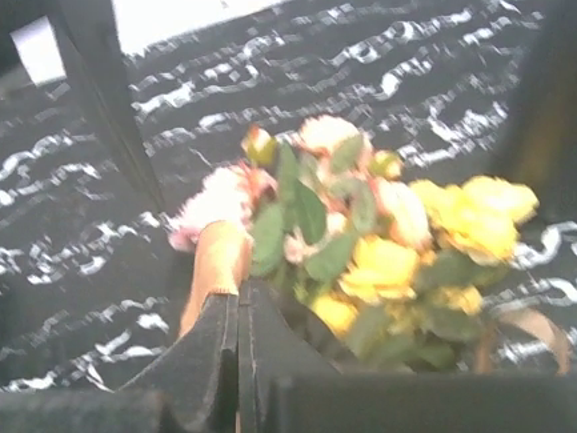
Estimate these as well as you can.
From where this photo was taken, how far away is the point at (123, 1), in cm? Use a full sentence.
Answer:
The point at (123, 1) lies at roughly 75.5 cm from the camera.
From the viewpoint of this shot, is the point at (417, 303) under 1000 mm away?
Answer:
yep
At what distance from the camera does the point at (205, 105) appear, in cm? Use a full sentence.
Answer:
The camera sees the point at (205, 105) at a depth of 62.5 cm.
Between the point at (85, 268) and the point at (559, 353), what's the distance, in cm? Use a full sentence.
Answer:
Measured point to point, the point at (85, 268) and the point at (559, 353) are 41.2 cm apart.
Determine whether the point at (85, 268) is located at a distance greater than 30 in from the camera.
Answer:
nope
